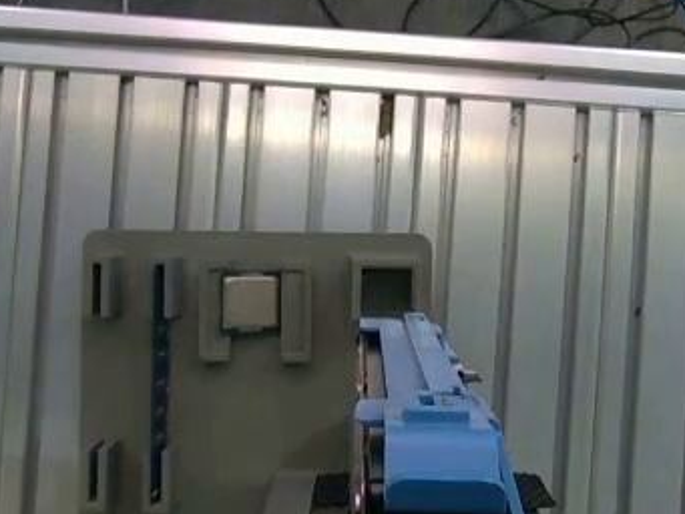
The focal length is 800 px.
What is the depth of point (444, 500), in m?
0.12
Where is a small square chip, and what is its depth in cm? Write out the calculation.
Location: (252, 304)
Edge pixels: (250, 274), (250, 332)
Apparent size = 332 − 274 = 58 px
True size ≈ 3.4 cm
Depth = focal length × true size ÷ apparent size = 800 × 3.4 ÷ 58 = 46.9 cm
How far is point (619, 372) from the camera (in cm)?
48.5
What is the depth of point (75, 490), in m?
0.48
